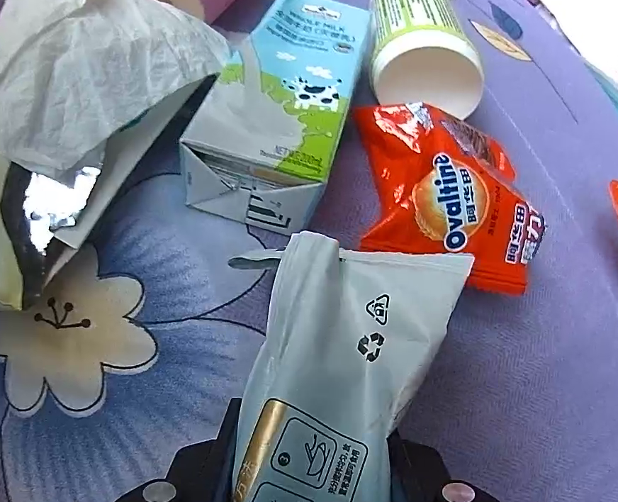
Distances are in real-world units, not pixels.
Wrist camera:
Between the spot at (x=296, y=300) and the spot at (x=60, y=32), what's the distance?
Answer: about 11.7 cm
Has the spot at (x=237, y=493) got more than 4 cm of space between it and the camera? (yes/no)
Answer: yes
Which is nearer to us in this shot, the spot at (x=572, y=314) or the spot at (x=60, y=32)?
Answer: the spot at (x=60, y=32)
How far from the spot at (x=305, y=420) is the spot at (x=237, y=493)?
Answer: about 2.2 cm
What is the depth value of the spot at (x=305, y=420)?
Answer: about 8.9 cm
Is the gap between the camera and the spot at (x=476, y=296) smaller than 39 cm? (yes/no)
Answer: yes
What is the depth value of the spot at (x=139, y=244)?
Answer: about 15.3 cm
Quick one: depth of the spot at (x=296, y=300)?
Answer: about 10.2 cm
